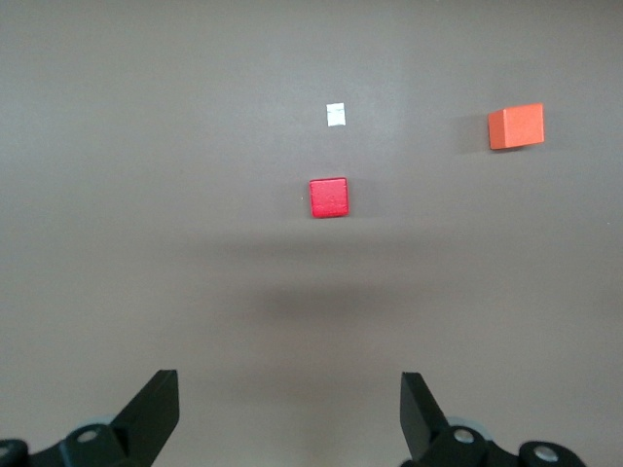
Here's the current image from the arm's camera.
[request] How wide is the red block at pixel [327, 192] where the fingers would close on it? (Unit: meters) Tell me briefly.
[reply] 0.049 m wide.
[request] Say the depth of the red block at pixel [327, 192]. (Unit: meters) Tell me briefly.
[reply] It's roughly 0.504 m from the lens.
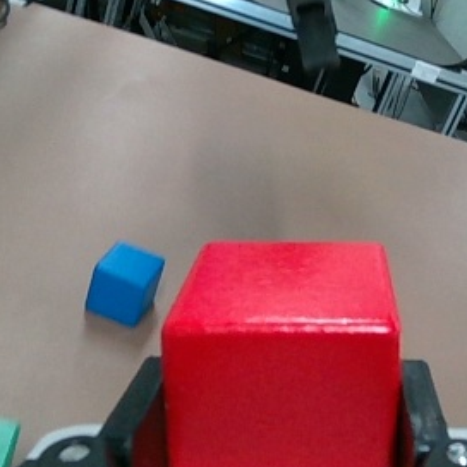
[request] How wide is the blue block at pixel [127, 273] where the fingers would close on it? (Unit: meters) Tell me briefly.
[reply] 0.056 m wide.
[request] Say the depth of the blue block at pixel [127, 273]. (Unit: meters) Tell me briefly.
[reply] It's roughly 0.592 m from the lens.
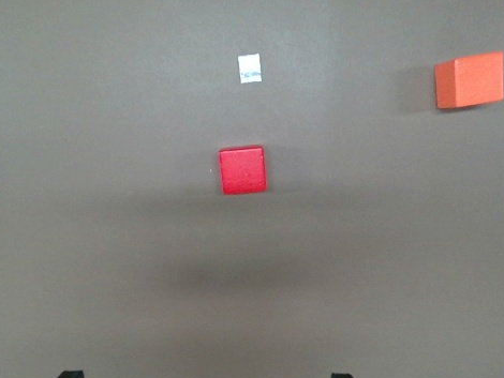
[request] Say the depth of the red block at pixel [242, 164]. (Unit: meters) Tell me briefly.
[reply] It's roughly 0.460 m from the lens.
